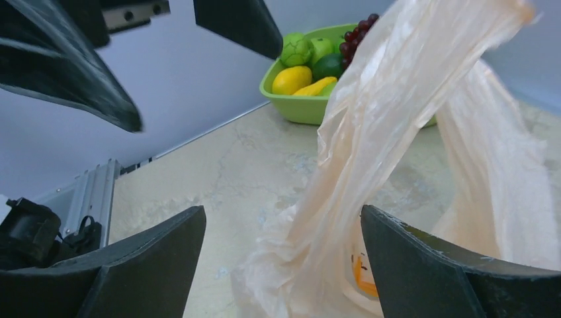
Q: Pixel (390, 207) or pixel (249, 82): which one is nearer the camera?
A: pixel (390, 207)
Q: Give me the range from the camera to pixel (76, 32). (in centimetres)
A: 10.3 centimetres
Q: Where along the depth axis is pixel (178, 163), counting from the camera in centimetres?
A: 59.4 centimetres
Q: How far is pixel (280, 165) from where the picture was taken in centimetres?
A: 50.2 centimetres
